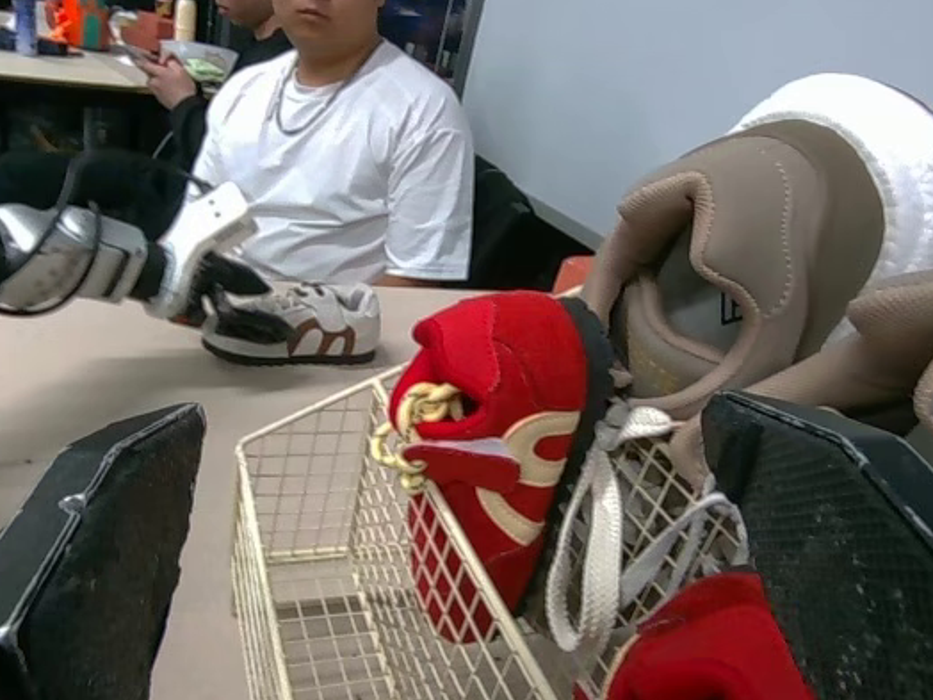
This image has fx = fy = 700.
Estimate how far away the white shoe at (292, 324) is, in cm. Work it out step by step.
Real span ≈ 6.5 cm
Edges: (292, 287), (292, 362)
Span in the image = 362 - 287 = 75 px
Distance = focal length · real span / span in the image = 700 · 6.5 / 75 = 60.7 cm
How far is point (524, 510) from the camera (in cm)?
24.7
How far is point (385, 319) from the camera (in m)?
0.695
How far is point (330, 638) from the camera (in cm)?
35.9
